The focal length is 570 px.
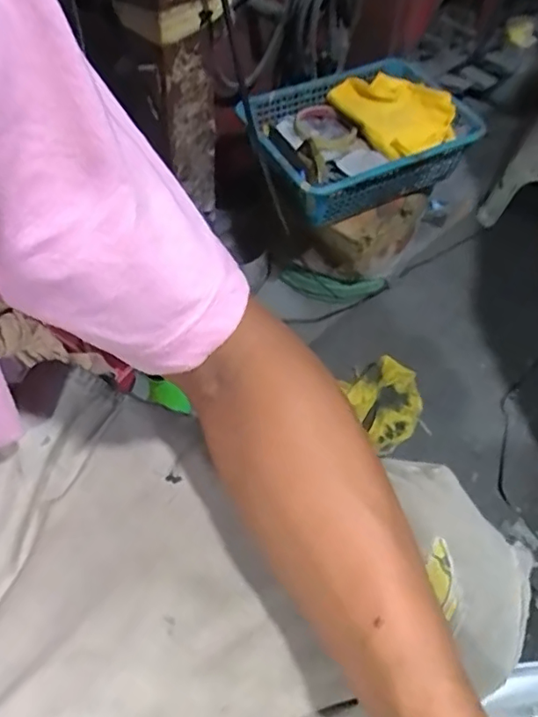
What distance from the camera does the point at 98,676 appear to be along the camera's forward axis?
0.28 meters

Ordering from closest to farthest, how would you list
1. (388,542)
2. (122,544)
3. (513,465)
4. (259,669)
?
(388,542), (259,669), (122,544), (513,465)

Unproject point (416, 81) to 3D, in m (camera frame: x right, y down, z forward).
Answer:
(0.240, -0.452, 0.931)

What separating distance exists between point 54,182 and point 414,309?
0.82 metres

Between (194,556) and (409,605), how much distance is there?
0.397 ft

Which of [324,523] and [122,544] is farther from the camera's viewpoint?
[122,544]

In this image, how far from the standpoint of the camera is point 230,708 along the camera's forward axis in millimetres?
282

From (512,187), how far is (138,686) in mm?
1074

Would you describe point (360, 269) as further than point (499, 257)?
No

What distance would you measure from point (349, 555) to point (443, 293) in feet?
2.68

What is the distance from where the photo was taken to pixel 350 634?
0.788 ft

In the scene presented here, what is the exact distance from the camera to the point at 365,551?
0.803 ft

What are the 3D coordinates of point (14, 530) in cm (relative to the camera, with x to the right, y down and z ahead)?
(-15.4, 10.4, 34.7)

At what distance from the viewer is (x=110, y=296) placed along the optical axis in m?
0.24

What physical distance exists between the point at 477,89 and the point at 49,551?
1409mm

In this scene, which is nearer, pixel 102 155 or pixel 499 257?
pixel 102 155

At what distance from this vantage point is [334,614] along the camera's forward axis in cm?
24.6

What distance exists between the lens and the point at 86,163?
0.22 m

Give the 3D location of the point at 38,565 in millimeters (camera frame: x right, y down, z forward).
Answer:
(-133, 119, 329)

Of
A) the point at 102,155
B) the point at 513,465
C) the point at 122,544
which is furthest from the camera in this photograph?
the point at 513,465

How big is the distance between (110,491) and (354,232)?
599mm

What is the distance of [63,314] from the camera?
25.0 centimetres

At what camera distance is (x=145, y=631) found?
29.1 centimetres
